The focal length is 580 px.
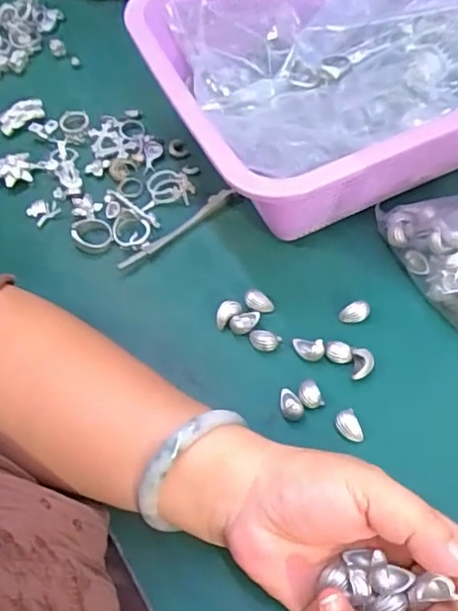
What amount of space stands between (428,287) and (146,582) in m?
0.24

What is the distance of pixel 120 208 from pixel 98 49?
0.19m

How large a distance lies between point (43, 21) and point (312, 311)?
378 mm

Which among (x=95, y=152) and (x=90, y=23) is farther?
(x=90, y=23)

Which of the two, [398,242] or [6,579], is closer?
[6,579]

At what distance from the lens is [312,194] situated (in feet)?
1.08

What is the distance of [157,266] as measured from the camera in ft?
1.34

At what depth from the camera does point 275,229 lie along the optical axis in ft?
1.25

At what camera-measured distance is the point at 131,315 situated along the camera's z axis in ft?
1.27

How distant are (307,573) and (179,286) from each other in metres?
0.21

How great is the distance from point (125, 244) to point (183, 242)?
0.130 feet

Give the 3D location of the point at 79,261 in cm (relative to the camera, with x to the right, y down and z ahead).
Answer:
(-10.0, -2.6, 41.5)

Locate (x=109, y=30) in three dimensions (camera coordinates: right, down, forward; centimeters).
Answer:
(-10.0, -23.3, 55.4)

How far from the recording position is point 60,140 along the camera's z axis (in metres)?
0.48

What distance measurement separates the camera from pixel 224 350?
36.9 centimetres

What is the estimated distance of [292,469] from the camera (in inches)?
9.61

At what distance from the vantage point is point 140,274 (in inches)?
15.95

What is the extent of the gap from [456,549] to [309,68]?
35.8cm

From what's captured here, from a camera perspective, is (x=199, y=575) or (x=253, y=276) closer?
(x=199, y=575)

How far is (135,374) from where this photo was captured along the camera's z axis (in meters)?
0.30

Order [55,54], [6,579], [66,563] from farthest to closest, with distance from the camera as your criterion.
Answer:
1. [55,54]
2. [66,563]
3. [6,579]

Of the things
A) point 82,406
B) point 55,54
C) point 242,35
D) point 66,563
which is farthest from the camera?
point 55,54

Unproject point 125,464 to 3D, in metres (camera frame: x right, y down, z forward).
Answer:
(-0.051, 0.080, 0.282)
